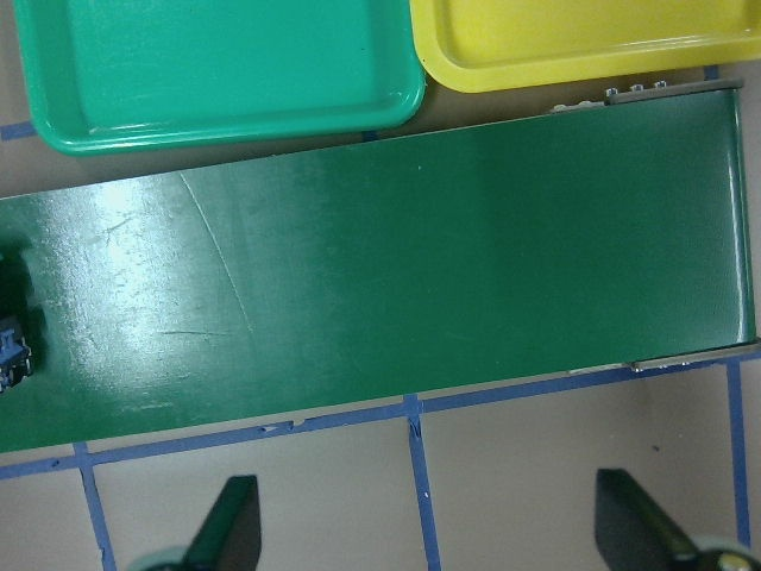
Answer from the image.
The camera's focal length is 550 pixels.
Which way is the yellow tray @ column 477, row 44, left or right of the gripper jaws?
Answer:
right
In gripper-forward terms, how far away is the yellow tray from the tips (cm)?
Answer:
23.5
wrist view, how much up or down to line the jaws with the yellow tray (cm)?
Answer:
19.5 up
